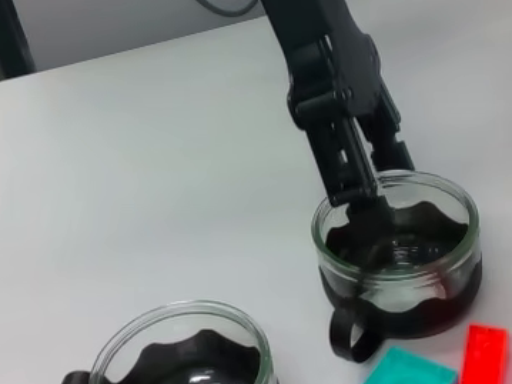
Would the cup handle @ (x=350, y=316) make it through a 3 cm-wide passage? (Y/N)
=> Y
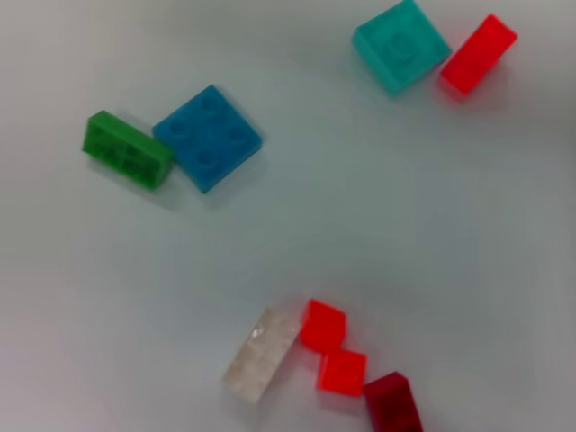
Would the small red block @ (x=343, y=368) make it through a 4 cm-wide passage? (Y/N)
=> Y
